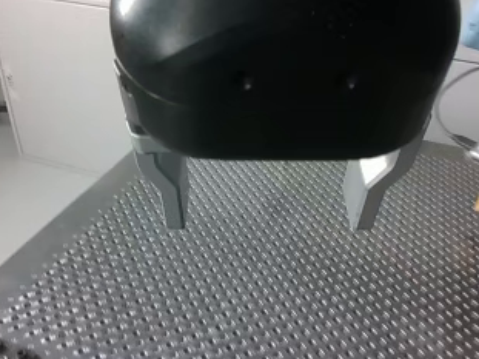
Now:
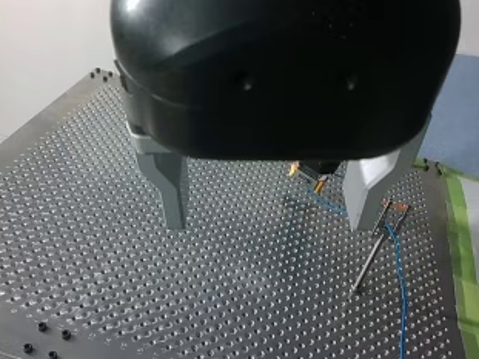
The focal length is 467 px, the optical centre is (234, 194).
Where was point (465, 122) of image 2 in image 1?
out of view
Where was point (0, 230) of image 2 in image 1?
[100, 276]
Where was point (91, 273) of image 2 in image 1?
[204, 329]
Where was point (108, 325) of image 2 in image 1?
out of view
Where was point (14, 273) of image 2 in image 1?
[116, 329]
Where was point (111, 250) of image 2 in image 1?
[225, 299]
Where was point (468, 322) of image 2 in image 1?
out of view
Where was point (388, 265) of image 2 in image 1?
out of view
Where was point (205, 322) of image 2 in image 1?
out of view
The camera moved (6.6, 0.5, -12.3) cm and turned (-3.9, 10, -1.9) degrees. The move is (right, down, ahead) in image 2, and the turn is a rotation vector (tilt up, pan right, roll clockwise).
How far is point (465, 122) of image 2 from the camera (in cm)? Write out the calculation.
Match in image 1: out of view, so can't triangulate
Estimated depth ≈ 120.5 cm
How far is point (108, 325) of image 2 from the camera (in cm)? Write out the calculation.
Match in image 1: out of view, so can't triangulate
Estimated depth ≈ 57.3 cm
